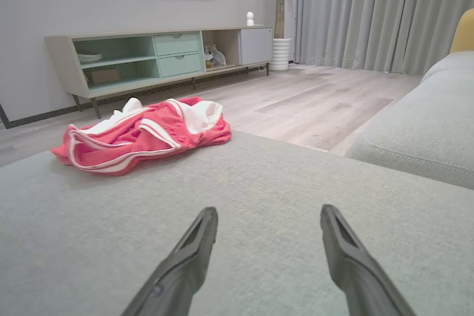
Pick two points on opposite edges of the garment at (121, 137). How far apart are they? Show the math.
Physical span ≈ 26.3 cm
Endpoints: (57, 157), (221, 107)
Span in pixels = √((221 − 57)² + (157 − 107)²) = 171 px
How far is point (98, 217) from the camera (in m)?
0.245
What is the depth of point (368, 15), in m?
2.968
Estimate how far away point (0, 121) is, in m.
1.670
